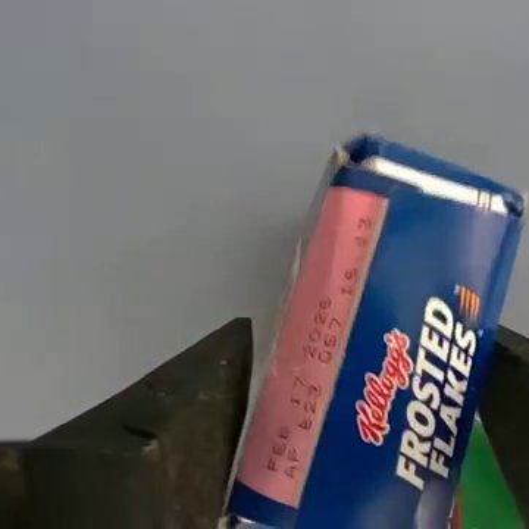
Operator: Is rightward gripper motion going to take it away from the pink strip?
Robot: yes
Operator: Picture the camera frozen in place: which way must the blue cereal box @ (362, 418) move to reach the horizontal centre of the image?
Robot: left
